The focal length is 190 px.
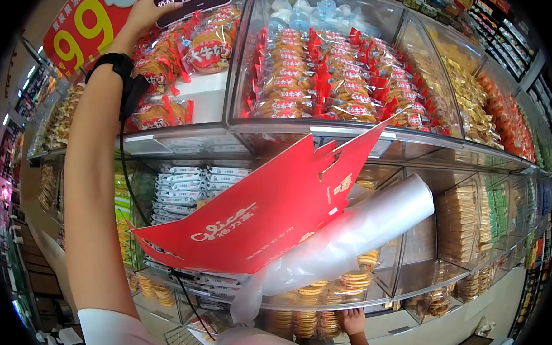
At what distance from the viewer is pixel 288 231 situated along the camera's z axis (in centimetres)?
23.9

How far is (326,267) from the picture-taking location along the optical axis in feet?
0.973

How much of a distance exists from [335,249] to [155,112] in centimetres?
35.5

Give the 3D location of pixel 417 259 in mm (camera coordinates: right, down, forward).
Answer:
(467, 284, 456)

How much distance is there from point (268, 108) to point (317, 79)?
0.282 ft

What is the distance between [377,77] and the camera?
243 millimetres

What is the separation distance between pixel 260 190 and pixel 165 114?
218mm

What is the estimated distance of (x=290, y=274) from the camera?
0.306 meters

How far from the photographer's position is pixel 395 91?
235 millimetres

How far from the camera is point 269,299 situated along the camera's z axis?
0.495 meters

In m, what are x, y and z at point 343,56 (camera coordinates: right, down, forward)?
(0.113, -0.197, 0.267)

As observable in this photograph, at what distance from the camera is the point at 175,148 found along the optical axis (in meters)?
0.407

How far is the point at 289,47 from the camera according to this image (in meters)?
0.286

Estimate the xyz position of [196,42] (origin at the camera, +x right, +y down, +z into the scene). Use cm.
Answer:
(-11.4, -18.8, 21.2)

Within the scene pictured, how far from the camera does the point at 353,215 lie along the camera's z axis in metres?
0.302
